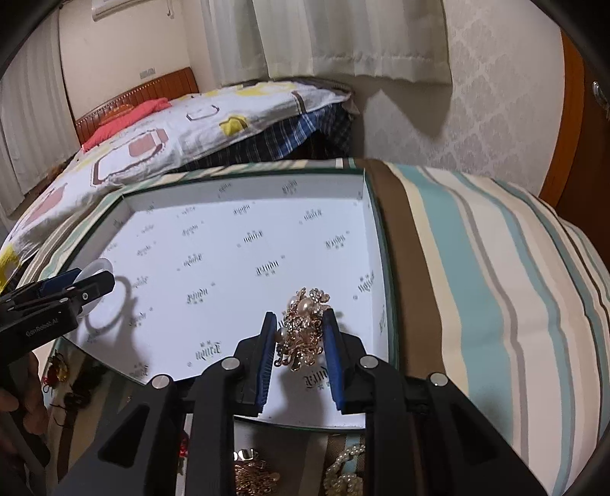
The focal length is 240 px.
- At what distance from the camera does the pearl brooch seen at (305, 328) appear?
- ~5.0 in.
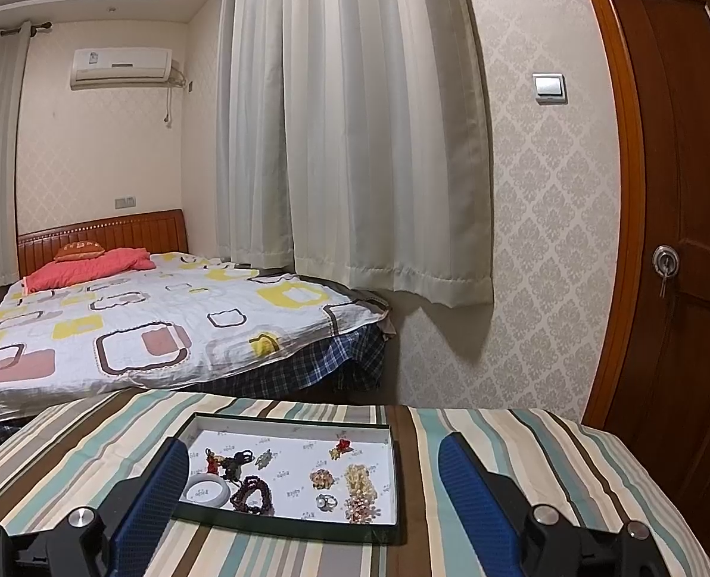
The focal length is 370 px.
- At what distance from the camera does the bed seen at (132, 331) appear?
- ~35.4 in.
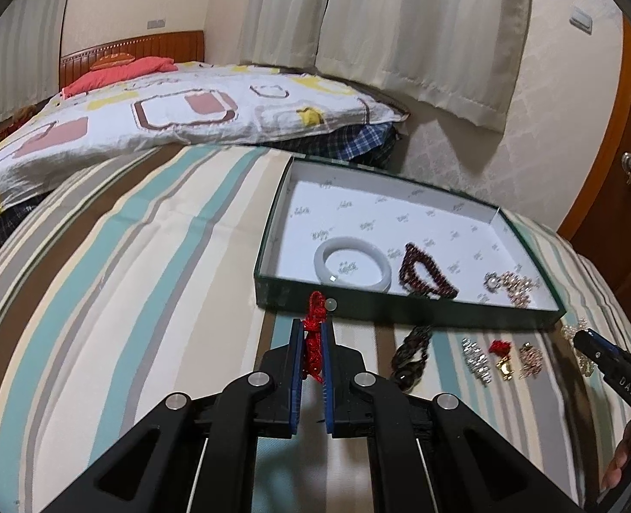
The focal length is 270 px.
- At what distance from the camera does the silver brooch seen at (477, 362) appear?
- ~6.9 in.
